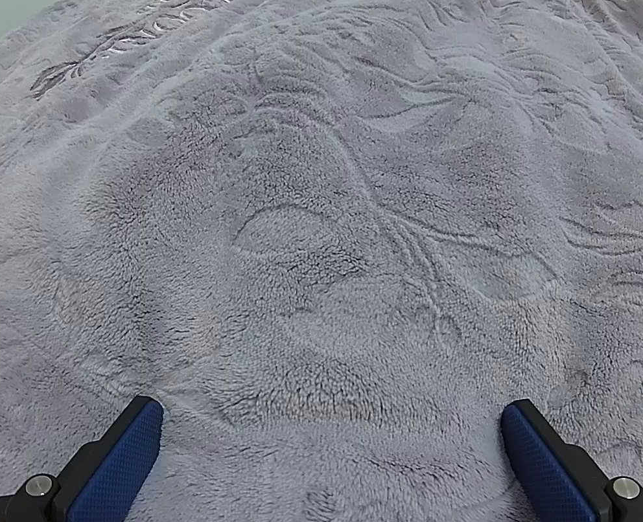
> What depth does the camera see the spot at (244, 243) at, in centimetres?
9.7cm.
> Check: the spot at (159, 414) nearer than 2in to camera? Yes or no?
No.
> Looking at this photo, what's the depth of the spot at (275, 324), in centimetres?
Close to 8.8cm.
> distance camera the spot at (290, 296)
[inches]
3.6in, roughly.
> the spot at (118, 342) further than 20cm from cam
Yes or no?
No.
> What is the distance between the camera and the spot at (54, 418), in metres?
The spot at (54, 418) sits about 0.076m away.
